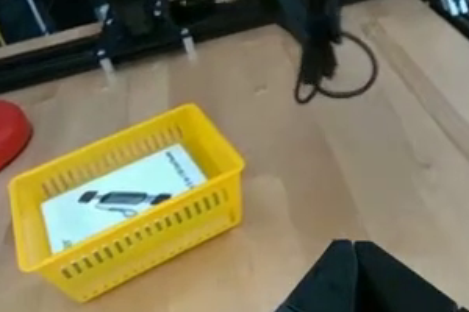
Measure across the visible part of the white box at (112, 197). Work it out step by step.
Physical size ≈ 11.5 cm
Opposite edges: (45, 229), (193, 161)
Size in the image = √((193 - 45)² + (229 - 161)²) = 163 px
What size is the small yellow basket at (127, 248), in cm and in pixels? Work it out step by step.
Physical size ≈ 15.4 cm
Opposite edges: (18, 254), (238, 152)
Size in the image = √((238 - 18)² + (254 - 152)²) = 242 px
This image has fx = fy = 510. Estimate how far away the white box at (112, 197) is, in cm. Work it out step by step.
Distance from the camera = focal length × physical size / size in the image = 510 × 11.5 / 163 = 36.0 cm
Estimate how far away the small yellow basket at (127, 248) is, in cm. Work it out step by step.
Distance from the camera = focal length × physical size / size in the image = 510 × 15.4 / 242 = 32.5 cm
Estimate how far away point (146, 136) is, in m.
0.410
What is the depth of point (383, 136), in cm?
43.4
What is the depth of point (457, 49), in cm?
53.5
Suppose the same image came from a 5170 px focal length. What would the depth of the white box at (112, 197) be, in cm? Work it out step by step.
Distance from the camera = focal length × physical size / size in the image = 5170 × 11.5 / 163 = 364.8 cm
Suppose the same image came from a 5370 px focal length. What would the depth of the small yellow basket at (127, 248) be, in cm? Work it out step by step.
Distance from the camera = focal length × physical size / size in the image = 5370 × 15.4 / 242 = 341.7 cm
